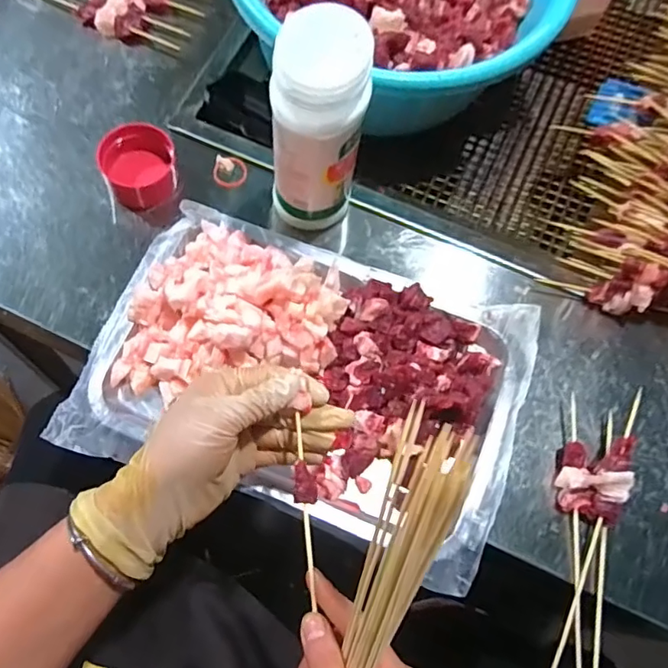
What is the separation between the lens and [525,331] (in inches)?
17.68

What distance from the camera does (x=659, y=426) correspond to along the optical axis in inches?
17.89

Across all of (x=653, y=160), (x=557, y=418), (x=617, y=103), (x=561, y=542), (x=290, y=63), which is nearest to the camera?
(x=290, y=63)

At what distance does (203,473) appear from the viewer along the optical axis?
0.281 meters

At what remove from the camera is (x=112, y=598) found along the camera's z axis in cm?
27.2

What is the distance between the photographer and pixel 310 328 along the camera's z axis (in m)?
0.409

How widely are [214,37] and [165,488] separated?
47.8cm

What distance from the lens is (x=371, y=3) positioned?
53.1 centimetres

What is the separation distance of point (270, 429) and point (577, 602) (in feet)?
0.840

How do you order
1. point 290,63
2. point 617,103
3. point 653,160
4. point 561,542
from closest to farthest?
point 290,63 → point 561,542 → point 653,160 → point 617,103

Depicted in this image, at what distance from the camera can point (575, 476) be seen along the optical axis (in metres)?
0.408

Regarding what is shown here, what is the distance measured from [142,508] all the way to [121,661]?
227mm

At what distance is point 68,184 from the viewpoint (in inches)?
19.01

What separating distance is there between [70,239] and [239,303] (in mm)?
179

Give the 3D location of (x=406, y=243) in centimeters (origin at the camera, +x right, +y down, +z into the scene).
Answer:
(5.9, -7.3, 50.0)

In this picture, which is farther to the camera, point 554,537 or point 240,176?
point 240,176

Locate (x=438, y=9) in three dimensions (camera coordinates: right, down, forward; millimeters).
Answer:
(86, -283, 557)

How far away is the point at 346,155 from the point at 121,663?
1.455ft

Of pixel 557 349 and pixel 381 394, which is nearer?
pixel 381 394

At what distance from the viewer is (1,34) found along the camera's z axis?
1.787 ft

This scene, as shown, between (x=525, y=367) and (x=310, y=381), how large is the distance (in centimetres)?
19.7

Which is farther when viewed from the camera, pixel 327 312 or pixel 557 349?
pixel 557 349

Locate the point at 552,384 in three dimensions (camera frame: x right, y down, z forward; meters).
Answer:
(0.172, 0.046, 0.458)
